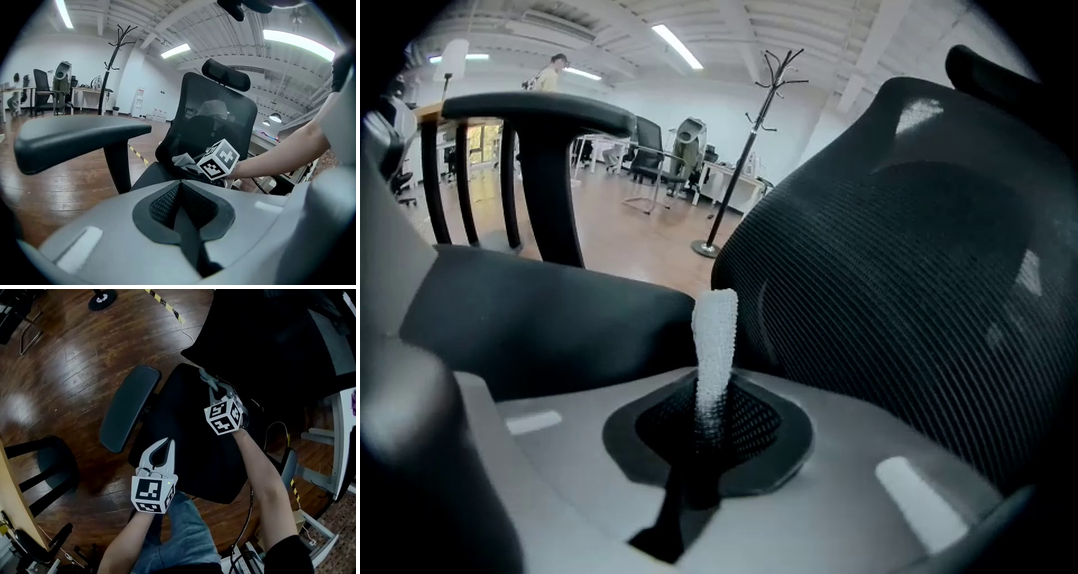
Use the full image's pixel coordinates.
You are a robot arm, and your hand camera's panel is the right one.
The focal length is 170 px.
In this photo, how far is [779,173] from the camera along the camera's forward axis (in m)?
2.66

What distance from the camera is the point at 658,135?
152.1 centimetres

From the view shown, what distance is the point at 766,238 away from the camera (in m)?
0.15

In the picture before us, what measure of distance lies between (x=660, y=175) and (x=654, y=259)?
0.97 m

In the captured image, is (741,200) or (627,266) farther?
(741,200)

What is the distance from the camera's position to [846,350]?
0.09 metres

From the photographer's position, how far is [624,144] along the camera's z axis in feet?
9.43

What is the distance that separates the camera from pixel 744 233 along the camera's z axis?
6.78 inches

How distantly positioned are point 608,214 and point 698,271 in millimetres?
1087

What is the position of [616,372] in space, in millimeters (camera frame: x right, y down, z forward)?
(-84, 75, 121)

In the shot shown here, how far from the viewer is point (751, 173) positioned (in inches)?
89.06

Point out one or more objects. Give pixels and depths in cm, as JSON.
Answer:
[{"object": "cloth", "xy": [716, 338], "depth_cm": 8.9}]

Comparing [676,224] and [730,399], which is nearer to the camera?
[730,399]

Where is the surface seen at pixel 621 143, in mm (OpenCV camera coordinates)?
(-2019, -2994, 2754)

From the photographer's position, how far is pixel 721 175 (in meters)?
3.08

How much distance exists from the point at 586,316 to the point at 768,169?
3480 millimetres

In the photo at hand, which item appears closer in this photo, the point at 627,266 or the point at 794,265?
the point at 794,265

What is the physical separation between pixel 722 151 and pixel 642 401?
3.74m
